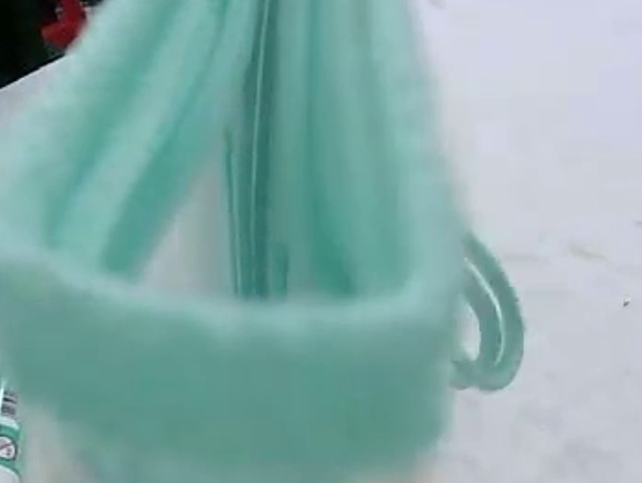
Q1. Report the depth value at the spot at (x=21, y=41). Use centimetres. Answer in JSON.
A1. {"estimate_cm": 64.6}

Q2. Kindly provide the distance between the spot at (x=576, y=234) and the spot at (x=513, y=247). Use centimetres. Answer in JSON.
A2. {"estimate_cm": 2.7}

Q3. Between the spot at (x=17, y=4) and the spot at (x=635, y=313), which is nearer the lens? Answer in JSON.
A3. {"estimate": "spot at (x=635, y=313)"}

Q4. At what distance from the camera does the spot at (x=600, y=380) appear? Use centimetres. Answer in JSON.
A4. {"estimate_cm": 30.8}

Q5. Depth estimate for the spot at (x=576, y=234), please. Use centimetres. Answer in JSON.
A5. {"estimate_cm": 36.6}

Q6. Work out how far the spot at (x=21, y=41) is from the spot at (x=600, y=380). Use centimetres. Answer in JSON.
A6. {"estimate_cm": 51.7}

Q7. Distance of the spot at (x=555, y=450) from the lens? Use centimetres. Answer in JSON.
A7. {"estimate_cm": 28.7}

